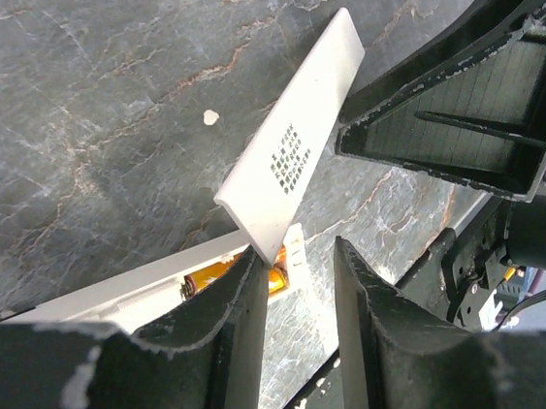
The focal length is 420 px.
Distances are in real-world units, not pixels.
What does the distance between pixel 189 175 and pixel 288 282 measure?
0.200ft

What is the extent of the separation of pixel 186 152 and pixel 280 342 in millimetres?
108

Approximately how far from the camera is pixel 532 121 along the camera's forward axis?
15.2 cm

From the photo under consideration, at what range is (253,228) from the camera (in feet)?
0.410

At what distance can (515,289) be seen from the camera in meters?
0.380

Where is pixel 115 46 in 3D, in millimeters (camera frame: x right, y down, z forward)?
(-54, -55, 148)

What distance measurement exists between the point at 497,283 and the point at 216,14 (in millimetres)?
317

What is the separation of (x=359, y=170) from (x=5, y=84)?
167 mm

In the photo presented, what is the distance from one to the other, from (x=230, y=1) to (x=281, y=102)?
0.183ft

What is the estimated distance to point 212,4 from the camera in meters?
0.168

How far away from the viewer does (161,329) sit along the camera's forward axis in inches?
3.01

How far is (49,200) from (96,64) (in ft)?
0.157

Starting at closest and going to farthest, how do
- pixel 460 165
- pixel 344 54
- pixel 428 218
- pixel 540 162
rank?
pixel 540 162
pixel 460 165
pixel 344 54
pixel 428 218

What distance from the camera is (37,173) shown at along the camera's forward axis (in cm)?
13.9

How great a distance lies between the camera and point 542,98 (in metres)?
0.147

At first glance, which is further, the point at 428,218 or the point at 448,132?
the point at 428,218

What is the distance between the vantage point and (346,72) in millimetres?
196

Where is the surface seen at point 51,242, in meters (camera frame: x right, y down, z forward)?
(-0.072, 0.013, 0.143)

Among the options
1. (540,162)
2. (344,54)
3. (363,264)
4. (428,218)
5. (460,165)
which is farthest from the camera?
(428,218)

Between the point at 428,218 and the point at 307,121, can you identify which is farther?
the point at 428,218

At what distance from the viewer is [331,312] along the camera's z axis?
0.234 meters

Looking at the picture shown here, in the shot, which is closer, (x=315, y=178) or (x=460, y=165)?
(x=460, y=165)

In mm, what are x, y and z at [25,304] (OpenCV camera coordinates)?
(-79, 32, 141)
